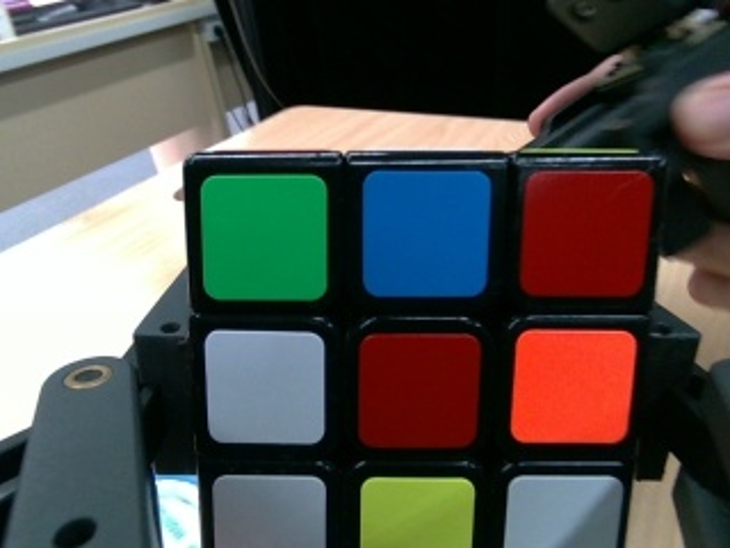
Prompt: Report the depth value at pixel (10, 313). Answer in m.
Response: About 0.34m

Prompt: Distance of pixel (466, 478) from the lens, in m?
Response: About 0.07m

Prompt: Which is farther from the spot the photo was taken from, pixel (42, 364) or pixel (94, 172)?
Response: Pixel (94, 172)

